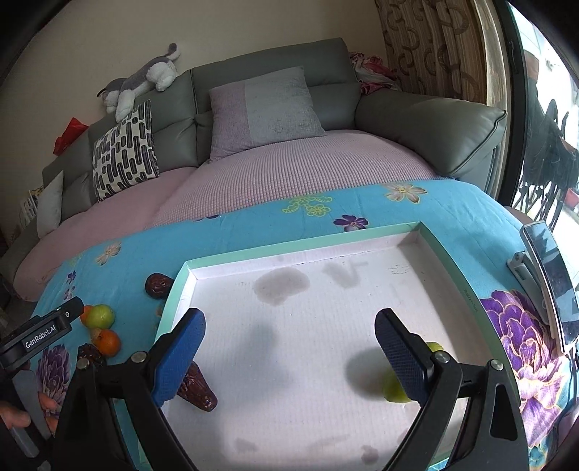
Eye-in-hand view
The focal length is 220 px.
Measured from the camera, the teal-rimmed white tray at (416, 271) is 8.4 in away.
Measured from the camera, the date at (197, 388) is 5.5 in away.
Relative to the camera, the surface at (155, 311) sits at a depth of 9.5 in.
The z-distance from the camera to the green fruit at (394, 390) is 4.6 in.
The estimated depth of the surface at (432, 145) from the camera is 16.3 in.
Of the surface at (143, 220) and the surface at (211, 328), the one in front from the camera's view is the surface at (211, 328).
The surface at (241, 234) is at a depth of 12.8 in.
